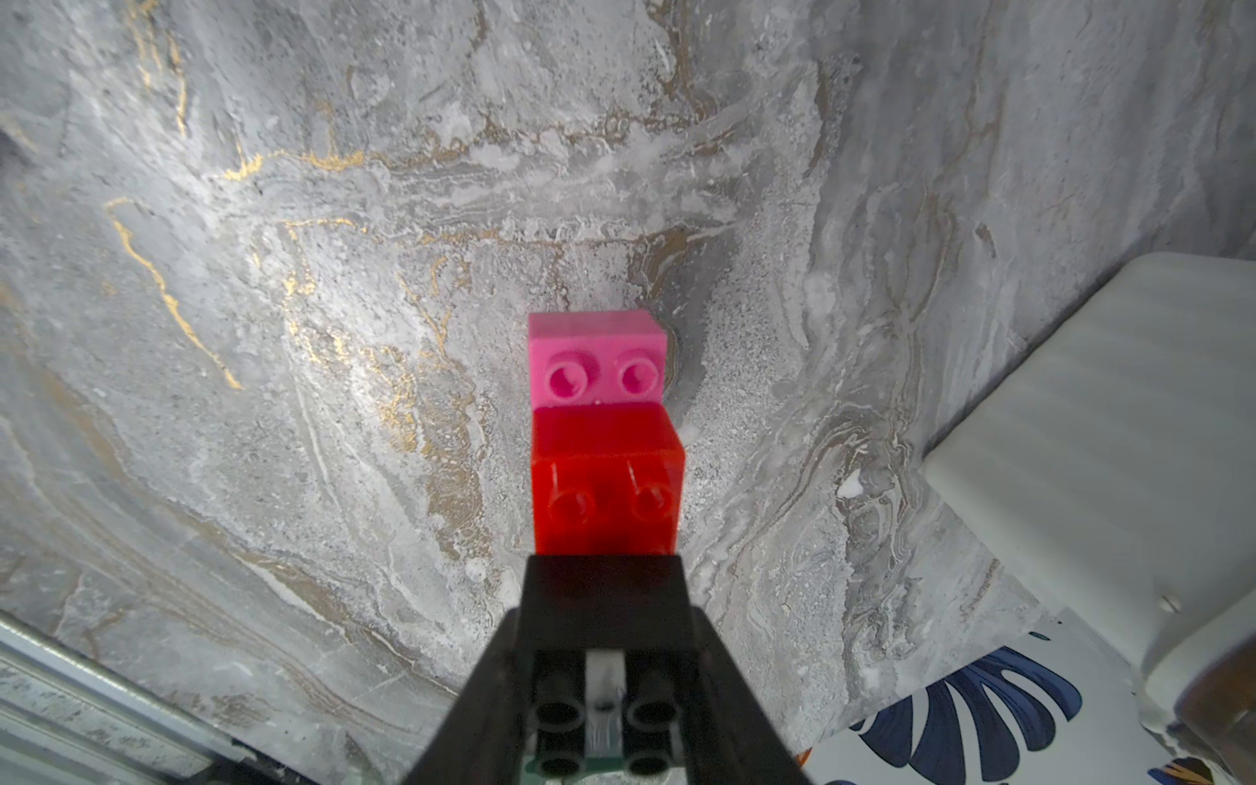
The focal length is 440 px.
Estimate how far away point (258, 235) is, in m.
0.157
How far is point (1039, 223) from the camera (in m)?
0.229
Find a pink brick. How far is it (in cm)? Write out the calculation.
Location: (595, 352)
Opposite edges: (529, 361), (665, 356)
Apparent span = sqrt((665 - 529)^2 + (361 - 356)^2) = 136 px
Real span: about 3.4 cm
Distance from the camera = focal length * real span / apparent span = 440 * 3.4 / 136 = 11.0 cm
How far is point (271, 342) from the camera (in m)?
0.173
